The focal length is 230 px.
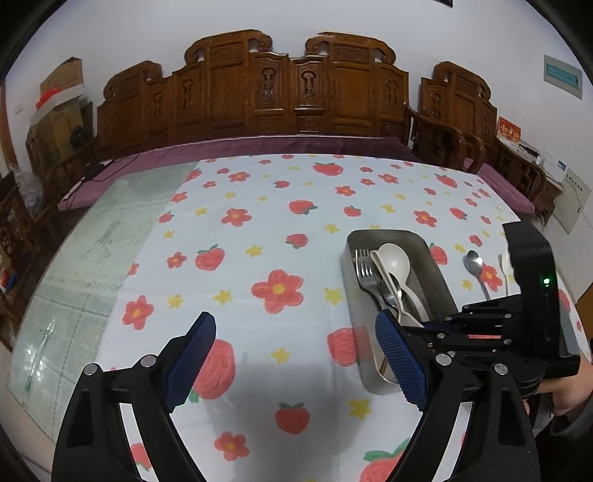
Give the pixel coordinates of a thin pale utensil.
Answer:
[506, 266]

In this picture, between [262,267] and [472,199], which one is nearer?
[262,267]

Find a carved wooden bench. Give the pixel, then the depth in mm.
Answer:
(259, 96), 1044 mm

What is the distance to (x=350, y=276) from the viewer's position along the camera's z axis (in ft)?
0.920

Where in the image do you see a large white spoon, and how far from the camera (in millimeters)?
[394,259], 304 millimeters

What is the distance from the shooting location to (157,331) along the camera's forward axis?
25.1 cm

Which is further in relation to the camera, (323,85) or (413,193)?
(323,85)

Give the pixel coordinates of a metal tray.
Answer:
(381, 234)

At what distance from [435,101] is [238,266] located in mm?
1526

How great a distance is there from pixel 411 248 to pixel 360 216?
0.433 ft

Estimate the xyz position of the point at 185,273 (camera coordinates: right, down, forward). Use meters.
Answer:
(-0.172, 0.033, 0.322)

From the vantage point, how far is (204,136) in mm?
1146

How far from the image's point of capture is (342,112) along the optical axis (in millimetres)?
1092

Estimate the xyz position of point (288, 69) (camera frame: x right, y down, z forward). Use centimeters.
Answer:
(-4.3, -100.6, 96.3)

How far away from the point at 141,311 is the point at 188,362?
0.268 meters

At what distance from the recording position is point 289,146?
0.996 metres

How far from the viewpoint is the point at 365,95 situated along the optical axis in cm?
103.0

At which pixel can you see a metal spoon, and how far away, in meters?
(476, 270), 0.312 meters

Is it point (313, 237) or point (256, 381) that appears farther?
point (313, 237)

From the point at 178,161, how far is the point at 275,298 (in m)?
0.976

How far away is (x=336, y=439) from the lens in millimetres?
171

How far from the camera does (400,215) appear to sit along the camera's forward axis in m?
0.429
